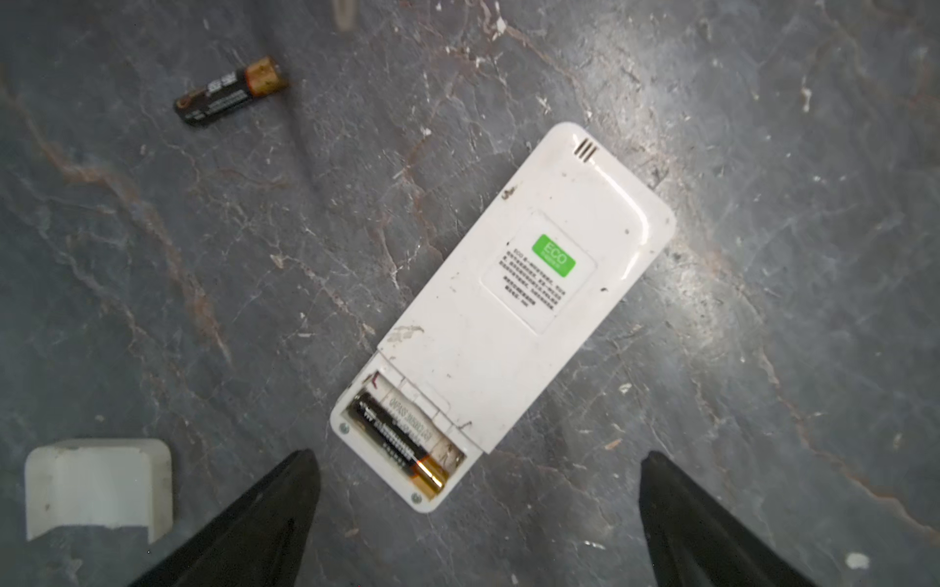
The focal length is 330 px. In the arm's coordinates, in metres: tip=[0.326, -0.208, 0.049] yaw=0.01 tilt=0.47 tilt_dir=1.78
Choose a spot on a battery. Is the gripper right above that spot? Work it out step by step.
Battery: at (259, 80)
Spot straight below the gripper: (480, 432)
Error right in the image ≈ -0.085 m
Error up in the image ≈ 0.126 m
Image right, in the arm's axes = (cos(yaw), sin(yaw)) = (cos(0.01), sin(0.01)) = (1.000, 0.010)
Image up, in the arm's axes = (-sin(yaw), cos(yaw)) = (-0.010, 1.000)
Move = error right × image right + error up × image up = -0.085 × (1.000, 0.010) + 0.126 × (-0.010, 1.000) = (-0.086, 0.125) m
Goal = tip + move = (0.326, -0.208) + (-0.086, 0.125) = (0.240, -0.083) m
Distance to move = √((-0.086)² + 0.125²) = 0.152 m
Lined up (within 0.02 m)? 0.152 ≥ 0.02, so no
